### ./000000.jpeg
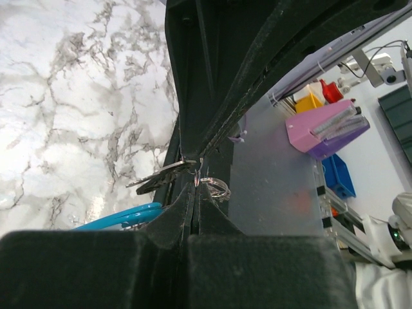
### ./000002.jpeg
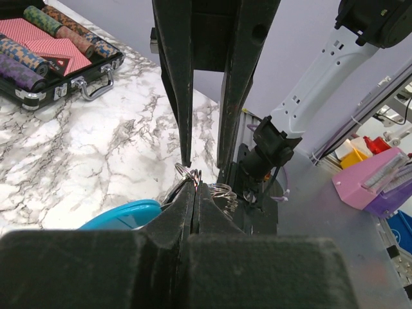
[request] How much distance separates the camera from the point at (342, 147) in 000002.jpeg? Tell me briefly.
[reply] Estimated at 39.2 inches.
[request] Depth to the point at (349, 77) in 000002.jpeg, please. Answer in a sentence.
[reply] I'd say 27.7 inches.
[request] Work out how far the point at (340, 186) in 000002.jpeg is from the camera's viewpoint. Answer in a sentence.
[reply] The depth is 30.8 inches.
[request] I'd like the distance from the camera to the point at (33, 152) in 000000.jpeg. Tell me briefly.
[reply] Maybe 11.3 inches.
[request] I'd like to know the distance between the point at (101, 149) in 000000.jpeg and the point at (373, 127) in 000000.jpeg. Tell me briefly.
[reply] Roughly 110.4 inches.
